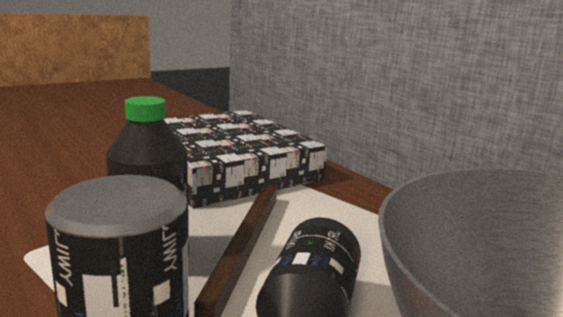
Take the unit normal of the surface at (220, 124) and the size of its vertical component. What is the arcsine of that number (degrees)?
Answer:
90
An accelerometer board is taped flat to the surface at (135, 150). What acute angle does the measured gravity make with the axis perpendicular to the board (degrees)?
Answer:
55
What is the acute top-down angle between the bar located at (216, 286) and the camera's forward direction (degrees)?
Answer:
10
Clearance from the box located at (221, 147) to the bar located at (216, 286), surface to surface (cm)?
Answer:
1.5
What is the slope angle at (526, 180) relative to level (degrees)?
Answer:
76
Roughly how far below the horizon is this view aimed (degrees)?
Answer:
19
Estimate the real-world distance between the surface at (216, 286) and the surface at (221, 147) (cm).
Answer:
23.8
